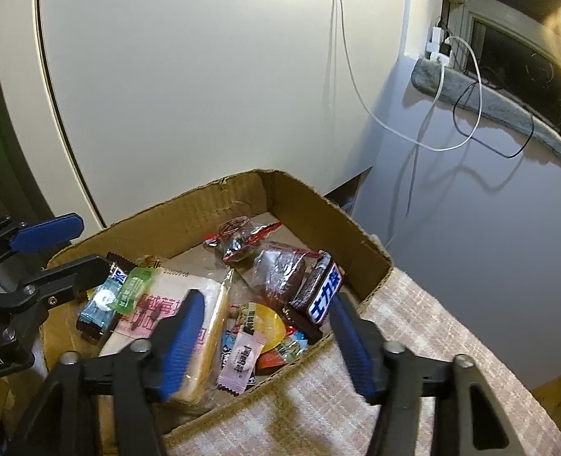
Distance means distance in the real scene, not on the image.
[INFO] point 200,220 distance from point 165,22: 19.8 centimeters
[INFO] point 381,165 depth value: 64.5 centimeters
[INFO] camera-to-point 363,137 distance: 52.9 centimeters
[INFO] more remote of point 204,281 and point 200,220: point 200,220
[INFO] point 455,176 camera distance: 49.2 centimeters
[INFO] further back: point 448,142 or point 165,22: point 448,142
